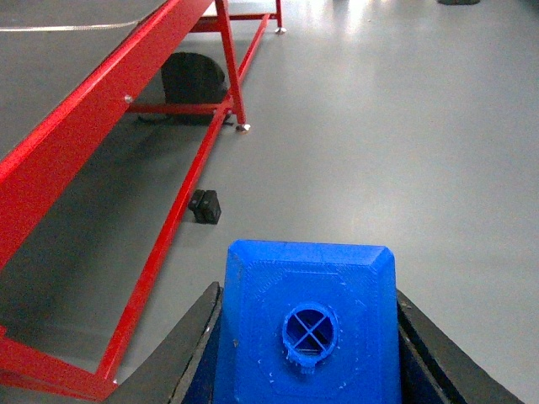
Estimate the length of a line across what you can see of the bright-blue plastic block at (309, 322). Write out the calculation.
True span ≈ 4.1 cm
Endpoints: (221, 322), (397, 322)
Span in the image = 397 - 221 = 176 px
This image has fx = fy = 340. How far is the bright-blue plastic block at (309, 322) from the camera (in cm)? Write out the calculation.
Distance from the camera = focal length * true span / span in the image = 340 * 4.1 / 176 = 7.9 cm
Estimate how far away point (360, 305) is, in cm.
7.8
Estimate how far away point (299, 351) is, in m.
0.07
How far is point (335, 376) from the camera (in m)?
0.07
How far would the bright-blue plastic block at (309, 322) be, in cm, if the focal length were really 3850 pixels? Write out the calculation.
Distance from the camera = focal length * true span / span in the image = 3850 * 4.1 / 176 = 89.7 cm
